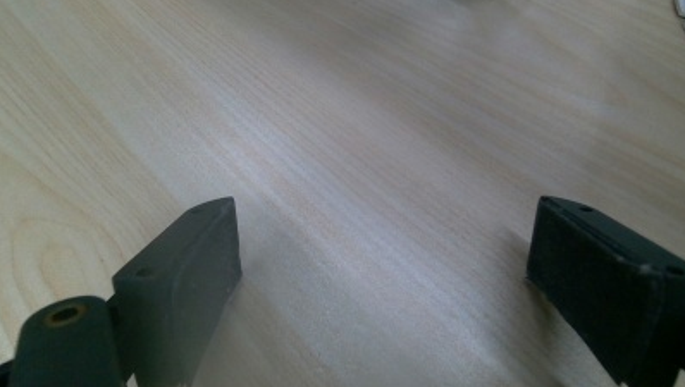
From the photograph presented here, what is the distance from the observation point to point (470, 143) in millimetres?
123

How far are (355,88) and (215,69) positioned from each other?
2.13 inches

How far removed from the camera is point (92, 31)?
0.157 m

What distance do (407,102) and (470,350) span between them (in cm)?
8.3

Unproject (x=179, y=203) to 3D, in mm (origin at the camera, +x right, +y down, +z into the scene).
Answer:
(-50, 3, 115)

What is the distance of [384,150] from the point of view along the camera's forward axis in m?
0.123

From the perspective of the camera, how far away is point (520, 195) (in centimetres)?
11.3

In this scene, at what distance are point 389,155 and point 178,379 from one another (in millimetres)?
85

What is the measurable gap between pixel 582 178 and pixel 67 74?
187 mm

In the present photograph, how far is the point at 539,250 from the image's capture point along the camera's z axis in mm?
85

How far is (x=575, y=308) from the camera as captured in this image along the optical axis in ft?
0.246

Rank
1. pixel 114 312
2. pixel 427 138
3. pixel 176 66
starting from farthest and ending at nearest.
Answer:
1. pixel 176 66
2. pixel 427 138
3. pixel 114 312

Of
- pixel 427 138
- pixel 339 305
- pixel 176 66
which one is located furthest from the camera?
pixel 176 66

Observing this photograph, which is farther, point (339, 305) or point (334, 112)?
point (334, 112)

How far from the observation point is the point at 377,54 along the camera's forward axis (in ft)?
0.476

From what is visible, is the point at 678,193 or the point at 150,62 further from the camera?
the point at 150,62

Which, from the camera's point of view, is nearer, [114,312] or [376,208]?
[114,312]

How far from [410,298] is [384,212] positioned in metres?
0.026

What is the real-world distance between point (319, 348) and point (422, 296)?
0.030 m

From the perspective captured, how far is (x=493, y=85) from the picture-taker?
135mm

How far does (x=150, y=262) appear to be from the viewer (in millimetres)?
65

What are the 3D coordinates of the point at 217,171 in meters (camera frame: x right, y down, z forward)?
(-0.040, -0.007, 0.121)

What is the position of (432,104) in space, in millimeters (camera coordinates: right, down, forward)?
(32, -32, 132)
